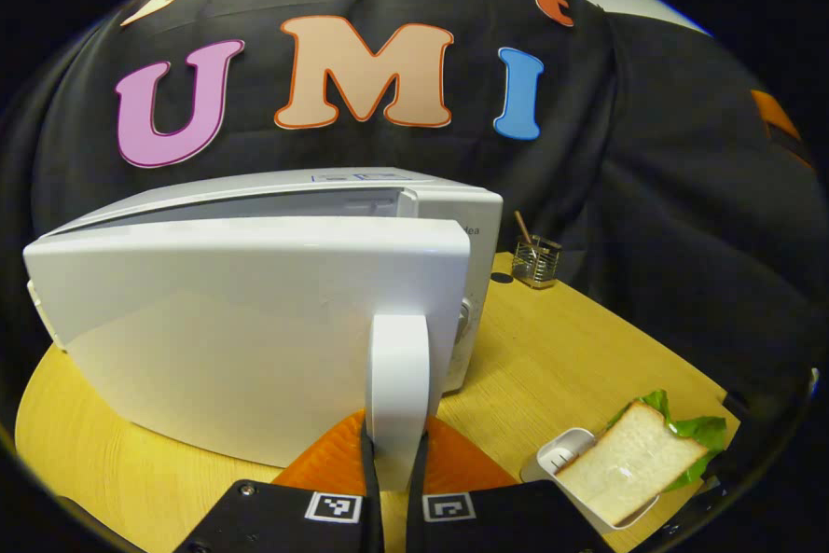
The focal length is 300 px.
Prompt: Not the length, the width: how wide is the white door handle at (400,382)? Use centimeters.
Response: roughly 2.3 cm

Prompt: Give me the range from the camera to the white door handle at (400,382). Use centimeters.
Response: 10.3 cm or so.

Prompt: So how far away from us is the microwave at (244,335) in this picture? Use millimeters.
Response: Depth: 128 mm.

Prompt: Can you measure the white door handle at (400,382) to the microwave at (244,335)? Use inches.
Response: 3.1 in or so.

